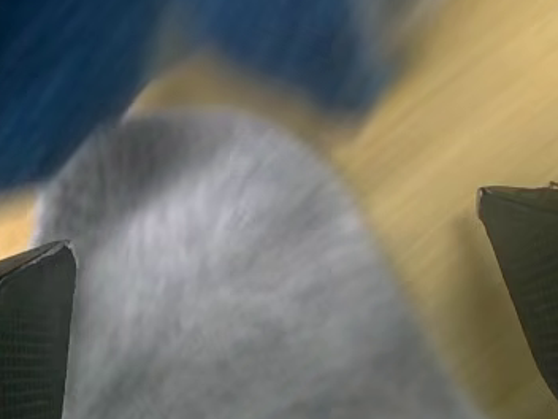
Which object has the greater depth, the spot at pixel [387, 315] or the spot at pixel [552, 145]?
a) the spot at pixel [552, 145]
b) the spot at pixel [387, 315]
Answer:
a) the spot at pixel [552, 145]
How far is the grey sock at [230, 315] from me, looking through this camera?
a) 0.455m
b) 0.114m
c) 0.227m
d) 0.057m
Answer:
b) 0.114m
How much farther away does the spot at pixel [343, 200] sit than the spot at pixel [40, 343]?
a) 0.069m
b) 0.045m
Answer:
b) 0.045m
Give an estimate of the distance between the grey sock at [230, 315] and the spot at pixel [170, 257]. Report lengths in meters.
Answer:
0.017m
Estimate how far from the lens the spot at pixel [549, 134] is.
a) 0.150m
b) 0.238m
Answer:
a) 0.150m
